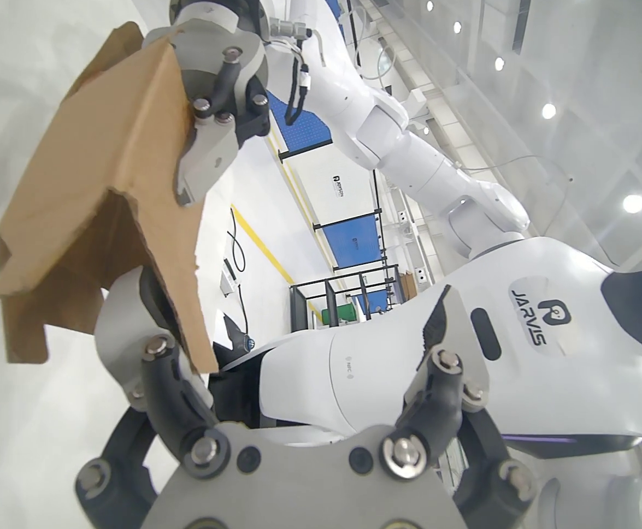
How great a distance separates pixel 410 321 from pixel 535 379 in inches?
7.18

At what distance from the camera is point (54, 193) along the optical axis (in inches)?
3.08

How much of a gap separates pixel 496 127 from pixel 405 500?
17.546 feet

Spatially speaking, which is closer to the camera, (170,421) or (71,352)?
(170,421)

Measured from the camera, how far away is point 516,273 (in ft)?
1.149

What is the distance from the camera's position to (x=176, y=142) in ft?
0.385

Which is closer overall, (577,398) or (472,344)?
(472,344)

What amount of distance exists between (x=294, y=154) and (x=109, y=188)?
3.484m

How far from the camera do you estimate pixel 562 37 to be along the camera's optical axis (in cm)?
275.9

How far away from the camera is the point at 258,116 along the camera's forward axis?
148mm

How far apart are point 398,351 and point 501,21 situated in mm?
5031

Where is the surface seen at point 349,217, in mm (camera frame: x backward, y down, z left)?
(-4056, -722, -430)

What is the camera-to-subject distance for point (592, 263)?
1.115ft

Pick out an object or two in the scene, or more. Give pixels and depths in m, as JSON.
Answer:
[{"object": "carton", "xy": [83, 201], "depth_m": 0.074}]

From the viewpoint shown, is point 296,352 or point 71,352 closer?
point 71,352

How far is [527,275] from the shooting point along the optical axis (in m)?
0.341

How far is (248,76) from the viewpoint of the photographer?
0.482ft

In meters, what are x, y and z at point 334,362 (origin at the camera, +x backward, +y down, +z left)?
(-0.482, 0.182, -0.025)
